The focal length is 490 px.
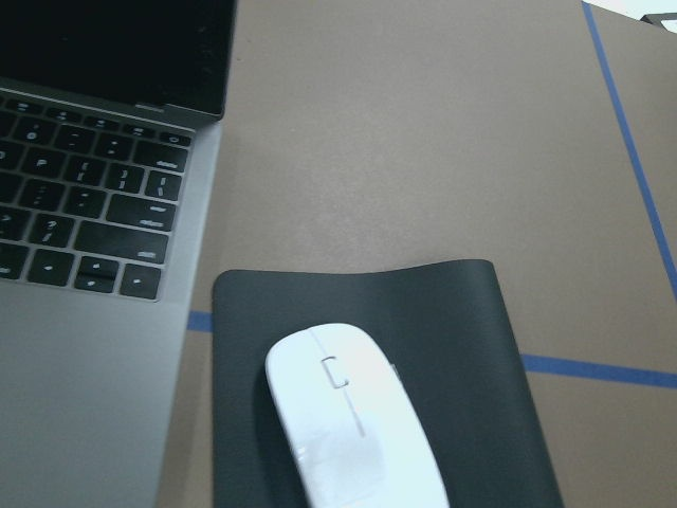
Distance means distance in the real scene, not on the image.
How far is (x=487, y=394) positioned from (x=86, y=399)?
0.608ft

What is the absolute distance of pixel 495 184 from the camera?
1.107 feet

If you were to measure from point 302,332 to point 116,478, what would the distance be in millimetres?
95

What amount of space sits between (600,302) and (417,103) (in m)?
0.183

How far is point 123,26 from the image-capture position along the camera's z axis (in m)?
0.229

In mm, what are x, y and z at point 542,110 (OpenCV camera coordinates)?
(163, -116, 392)

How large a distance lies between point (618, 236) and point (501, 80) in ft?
0.495

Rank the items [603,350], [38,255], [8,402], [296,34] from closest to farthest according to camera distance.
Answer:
[8,402] → [38,255] → [603,350] → [296,34]

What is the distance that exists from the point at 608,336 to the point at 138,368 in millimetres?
271

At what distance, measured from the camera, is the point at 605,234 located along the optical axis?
346 millimetres

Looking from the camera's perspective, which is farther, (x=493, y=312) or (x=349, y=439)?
(x=493, y=312)

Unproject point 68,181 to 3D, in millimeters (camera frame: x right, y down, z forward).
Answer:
(-132, -36, 239)

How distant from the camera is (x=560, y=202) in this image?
0.348 metres

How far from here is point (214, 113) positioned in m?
0.282

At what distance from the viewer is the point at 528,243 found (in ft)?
1.053

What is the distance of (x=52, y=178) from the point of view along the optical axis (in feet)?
0.779

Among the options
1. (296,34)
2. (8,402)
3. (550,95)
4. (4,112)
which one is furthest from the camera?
(550,95)

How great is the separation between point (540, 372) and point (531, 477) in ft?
0.211

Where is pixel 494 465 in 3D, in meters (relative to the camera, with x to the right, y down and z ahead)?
(0.075, 0.100, 0.235)

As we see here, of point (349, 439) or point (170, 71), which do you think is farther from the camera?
point (170, 71)

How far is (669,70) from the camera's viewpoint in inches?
18.81

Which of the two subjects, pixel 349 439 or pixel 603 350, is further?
pixel 603 350

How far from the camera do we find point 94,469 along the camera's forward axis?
0.191m
